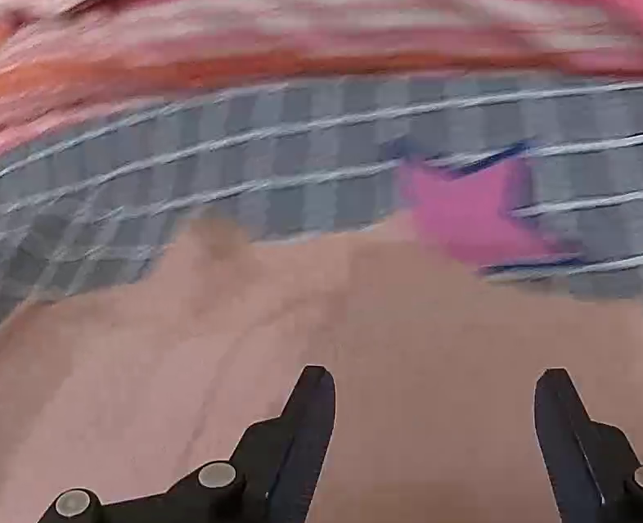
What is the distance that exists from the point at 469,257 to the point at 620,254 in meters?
0.073

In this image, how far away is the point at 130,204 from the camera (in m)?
0.365

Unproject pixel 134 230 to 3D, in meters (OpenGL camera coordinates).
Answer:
(-0.135, 0.021, -0.343)

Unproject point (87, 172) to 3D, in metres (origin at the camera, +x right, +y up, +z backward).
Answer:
(-0.205, 0.073, -0.399)

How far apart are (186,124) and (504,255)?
0.250 meters

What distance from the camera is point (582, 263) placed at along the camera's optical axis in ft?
0.690

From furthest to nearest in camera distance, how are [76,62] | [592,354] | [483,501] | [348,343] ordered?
[76,62] > [348,343] > [592,354] > [483,501]

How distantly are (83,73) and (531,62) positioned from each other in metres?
0.440

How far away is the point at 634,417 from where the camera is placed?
5.55 inches

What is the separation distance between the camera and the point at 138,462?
0.625 ft

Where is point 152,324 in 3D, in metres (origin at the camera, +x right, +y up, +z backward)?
(-0.088, -0.032, -0.248)

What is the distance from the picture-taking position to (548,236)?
0.747 ft

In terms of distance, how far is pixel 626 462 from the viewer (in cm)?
7.1

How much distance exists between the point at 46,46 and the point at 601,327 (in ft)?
1.971

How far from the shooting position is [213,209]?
31.8 centimetres

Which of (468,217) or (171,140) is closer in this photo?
(468,217)

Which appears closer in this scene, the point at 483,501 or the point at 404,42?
the point at 483,501

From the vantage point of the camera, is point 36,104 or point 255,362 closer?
point 255,362

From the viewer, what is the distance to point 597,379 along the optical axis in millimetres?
156

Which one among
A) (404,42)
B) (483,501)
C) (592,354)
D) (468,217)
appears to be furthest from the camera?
(404,42)

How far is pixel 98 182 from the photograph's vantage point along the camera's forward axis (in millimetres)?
392

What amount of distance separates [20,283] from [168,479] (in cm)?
23.7

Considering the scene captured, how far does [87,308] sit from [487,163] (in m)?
0.242
